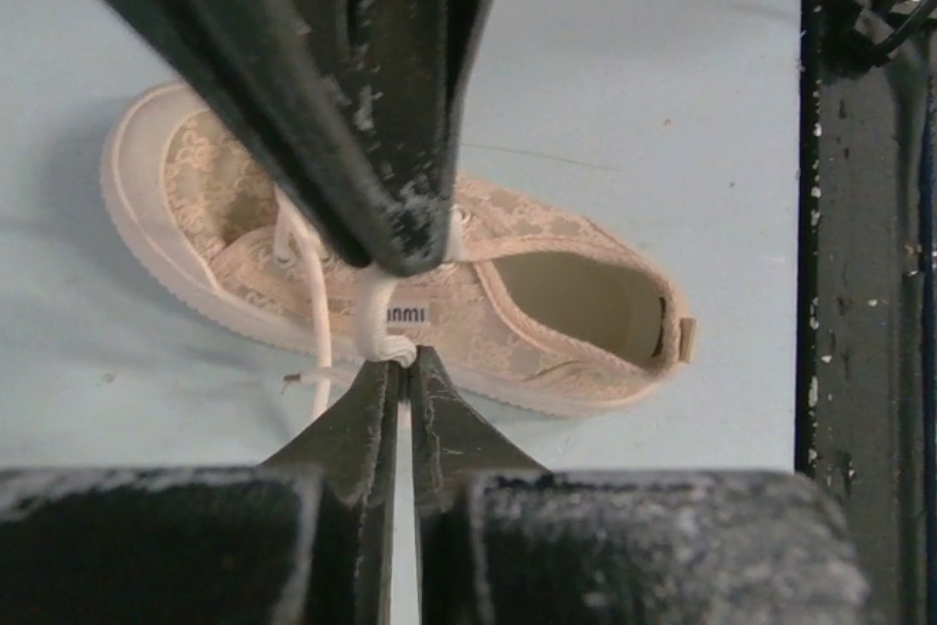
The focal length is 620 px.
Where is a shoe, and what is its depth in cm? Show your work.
Location: (548, 313)
Edge pixels: (104, 199), (661, 380)
Apparent size = sqrt((661 - 104)^2 + (380 - 199)^2) = 586 px
Real size: about 21.7 cm
Distance = focal length * real size / apparent size = 620 * 21.7 / 586 = 23.0 cm
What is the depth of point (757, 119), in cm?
31.5
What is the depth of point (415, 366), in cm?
12.5
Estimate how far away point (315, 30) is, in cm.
6.8
